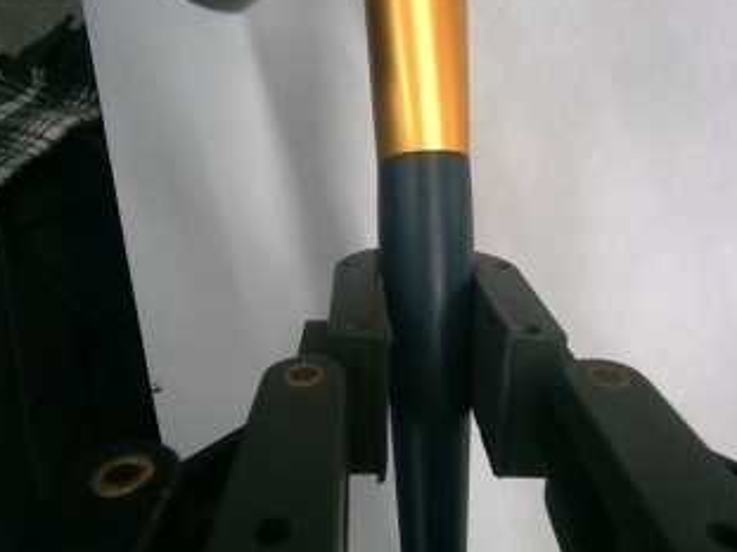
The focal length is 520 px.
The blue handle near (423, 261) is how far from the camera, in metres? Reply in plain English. The camera sees the blue handle near (423, 261) at a depth of 0.087 m.
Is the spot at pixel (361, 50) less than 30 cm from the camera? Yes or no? yes
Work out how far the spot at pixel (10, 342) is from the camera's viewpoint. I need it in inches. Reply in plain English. From the viewpoint of this photo, the spot at pixel (10, 342) is 7.9 in away.
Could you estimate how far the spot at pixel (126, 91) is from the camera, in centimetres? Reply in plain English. In this image, the depth of the spot at pixel (126, 91) is roughly 18.5 cm.
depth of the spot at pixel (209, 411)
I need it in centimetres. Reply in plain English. Measured from the camera, the spot at pixel (209, 411) is 15.9 cm away.
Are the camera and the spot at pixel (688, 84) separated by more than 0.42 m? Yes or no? no
